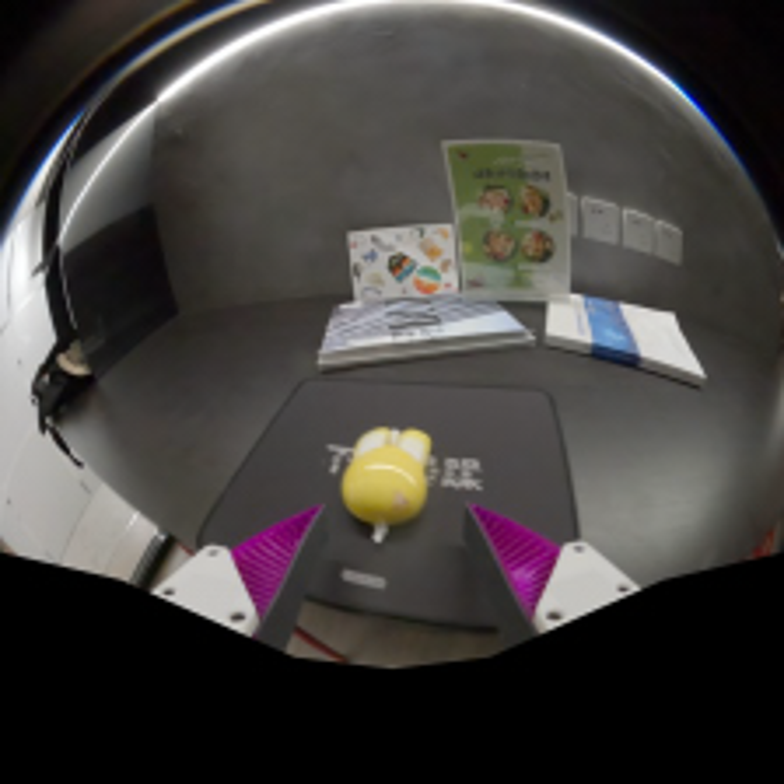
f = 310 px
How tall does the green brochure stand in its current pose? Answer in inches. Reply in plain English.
I'd say 12.1 inches.
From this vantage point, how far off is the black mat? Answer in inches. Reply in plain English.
It's about 10.1 inches away.
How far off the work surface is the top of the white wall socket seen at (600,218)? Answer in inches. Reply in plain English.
Its top is 9.0 inches up.
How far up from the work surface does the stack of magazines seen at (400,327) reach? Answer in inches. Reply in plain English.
Its top is 0.9 inches up.
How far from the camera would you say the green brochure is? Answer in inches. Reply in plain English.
Roughly 16.6 inches from the viewpoint.
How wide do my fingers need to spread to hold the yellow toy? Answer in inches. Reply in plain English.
Around 2.1 inches across.
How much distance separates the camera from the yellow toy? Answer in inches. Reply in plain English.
It's about 7.7 inches away.
